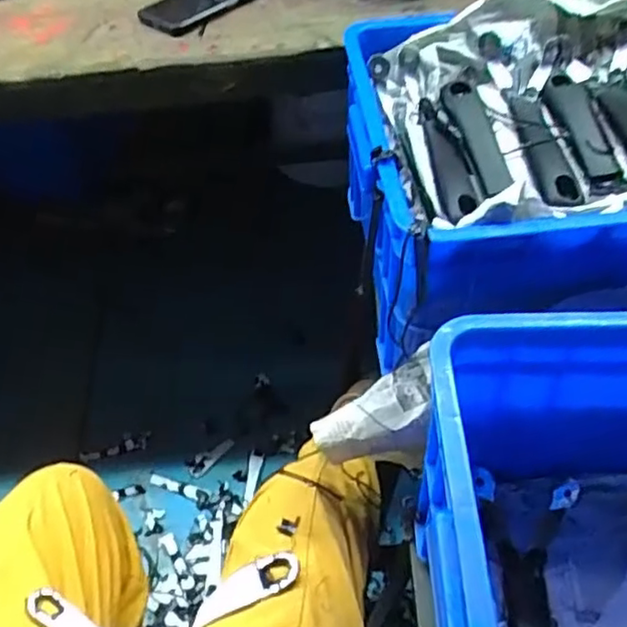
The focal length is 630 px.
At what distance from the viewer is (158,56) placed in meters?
0.696

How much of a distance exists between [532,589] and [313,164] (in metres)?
1.172

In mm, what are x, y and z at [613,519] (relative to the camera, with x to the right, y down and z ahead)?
(244, 167, 526)

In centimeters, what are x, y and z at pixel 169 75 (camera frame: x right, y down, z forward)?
(-16.0, -26.5, 69.5)

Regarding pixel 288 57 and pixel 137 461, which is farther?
pixel 137 461

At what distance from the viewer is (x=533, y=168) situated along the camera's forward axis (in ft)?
1.865

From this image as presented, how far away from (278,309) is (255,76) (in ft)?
2.171

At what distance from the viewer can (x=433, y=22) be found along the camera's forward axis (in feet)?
2.129

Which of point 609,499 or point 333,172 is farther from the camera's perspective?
point 333,172

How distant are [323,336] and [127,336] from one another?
0.404 meters

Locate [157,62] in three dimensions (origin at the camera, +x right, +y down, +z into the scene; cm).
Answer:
(-17.5, -28.0, 69.7)

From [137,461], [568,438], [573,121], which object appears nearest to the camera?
[568,438]

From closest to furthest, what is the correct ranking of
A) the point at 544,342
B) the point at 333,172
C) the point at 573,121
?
1. the point at 544,342
2. the point at 573,121
3. the point at 333,172

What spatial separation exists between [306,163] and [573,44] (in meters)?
0.885

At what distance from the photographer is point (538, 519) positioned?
0.523 metres

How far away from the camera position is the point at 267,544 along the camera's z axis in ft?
1.620

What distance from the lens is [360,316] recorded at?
1296 millimetres

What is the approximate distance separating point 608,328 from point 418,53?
1.166ft

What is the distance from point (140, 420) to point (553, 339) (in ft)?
3.703

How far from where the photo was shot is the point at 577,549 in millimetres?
513

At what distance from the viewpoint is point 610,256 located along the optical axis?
0.491 metres

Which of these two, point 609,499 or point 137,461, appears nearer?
point 609,499

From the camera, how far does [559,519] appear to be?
522 millimetres
